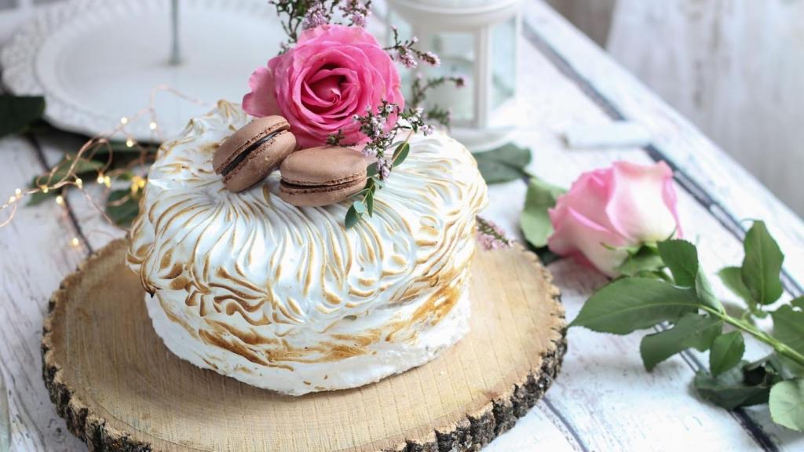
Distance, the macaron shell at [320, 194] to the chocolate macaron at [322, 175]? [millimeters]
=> 11 mm
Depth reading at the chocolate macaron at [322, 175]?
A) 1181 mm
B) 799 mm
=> B) 799 mm
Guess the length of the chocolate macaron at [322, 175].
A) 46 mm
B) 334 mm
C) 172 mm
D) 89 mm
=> A) 46 mm
